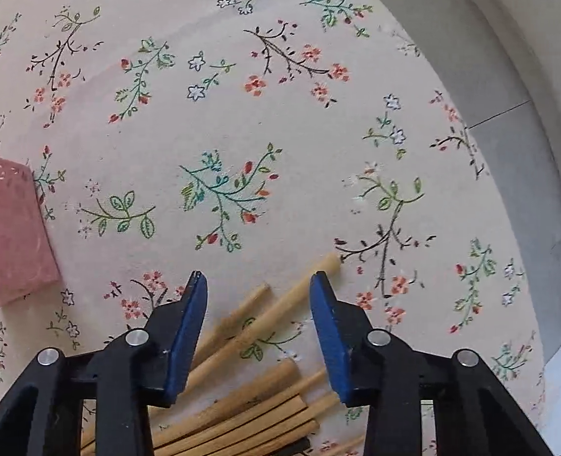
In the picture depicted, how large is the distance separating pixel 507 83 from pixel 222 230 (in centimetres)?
64.2

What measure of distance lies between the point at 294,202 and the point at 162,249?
0.215ft

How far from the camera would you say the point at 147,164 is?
135mm

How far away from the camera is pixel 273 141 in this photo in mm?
139

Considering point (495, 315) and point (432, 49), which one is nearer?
point (495, 315)

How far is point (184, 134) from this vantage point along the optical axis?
0.14 metres

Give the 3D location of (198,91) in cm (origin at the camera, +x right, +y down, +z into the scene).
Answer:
(-4.0, -6.7, 13.7)

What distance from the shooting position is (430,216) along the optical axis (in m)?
0.15

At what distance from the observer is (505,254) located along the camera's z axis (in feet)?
0.49

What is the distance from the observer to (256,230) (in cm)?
13.9

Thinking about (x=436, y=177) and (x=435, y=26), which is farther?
(x=435, y=26)

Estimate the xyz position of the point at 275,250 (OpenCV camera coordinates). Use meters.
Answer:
(-0.002, 0.010, 0.140)

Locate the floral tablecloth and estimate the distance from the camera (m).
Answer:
(211,89), 0.137 m

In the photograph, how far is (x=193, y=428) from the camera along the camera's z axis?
132 millimetres

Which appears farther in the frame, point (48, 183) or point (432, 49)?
point (432, 49)

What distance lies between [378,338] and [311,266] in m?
0.06

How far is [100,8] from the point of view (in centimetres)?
12.9

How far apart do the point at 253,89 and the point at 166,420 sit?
181mm
